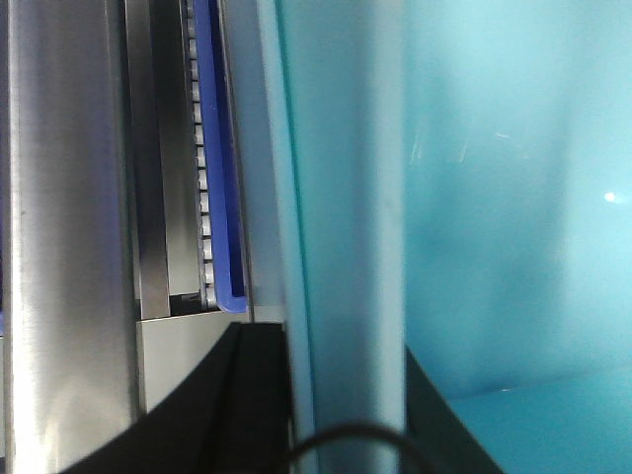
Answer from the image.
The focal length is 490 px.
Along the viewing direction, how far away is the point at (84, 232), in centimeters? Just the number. 18.7
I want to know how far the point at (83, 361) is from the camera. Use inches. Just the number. 7.2
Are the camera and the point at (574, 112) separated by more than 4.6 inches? Yep.
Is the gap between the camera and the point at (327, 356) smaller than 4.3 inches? Yep.
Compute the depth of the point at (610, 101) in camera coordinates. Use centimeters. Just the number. 21.4
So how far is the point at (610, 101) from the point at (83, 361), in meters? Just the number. 0.242
